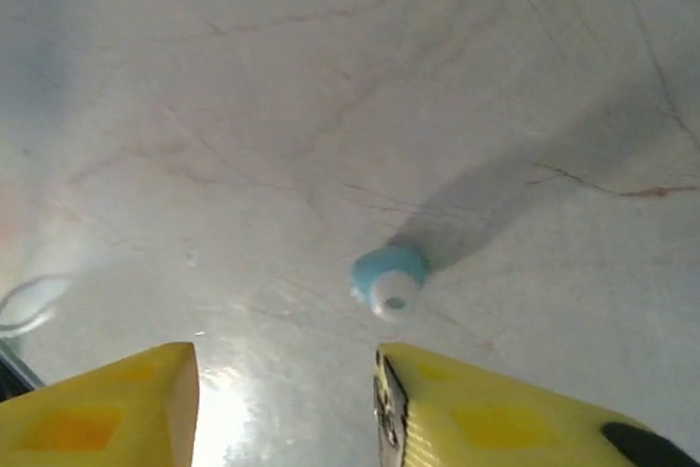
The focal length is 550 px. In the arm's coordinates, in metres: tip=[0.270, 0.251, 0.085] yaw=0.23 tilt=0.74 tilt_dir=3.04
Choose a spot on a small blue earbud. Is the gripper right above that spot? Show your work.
Small blue earbud: at (389, 279)
Spot straight below the gripper: (451, 253)
Offset right in the picture ≈ -0.008 m
Offset up in the picture ≈ -0.004 m
Picture right, in the arm's axes = (cos(yaw), sin(yaw)) = (cos(0.23), sin(0.23)) = (0.974, 0.228)
Picture up, in the arm's axes = (-sin(yaw), cos(yaw)) = (-0.228, 0.974)
Move = offset right * picture right + offset up * picture up = -0.008 * (0.974, 0.228) + (-0.004) * (-0.228, 0.974) = (-0.007, -0.006) m
Goal = tip + move = (0.270, 0.251) + (-0.007, -0.006) = (0.263, 0.245) m
Length of the move = sqrt((-0.007)^2 + (-0.006)^2) = 0.009 m
Lined up (within 0.02 m)? 0.009 < 0.02, so yes
